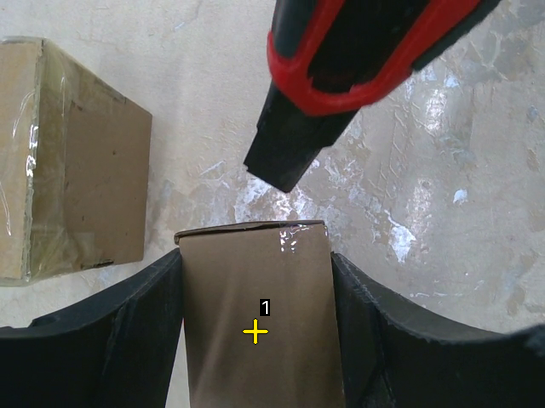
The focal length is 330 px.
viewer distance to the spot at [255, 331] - 126 mm
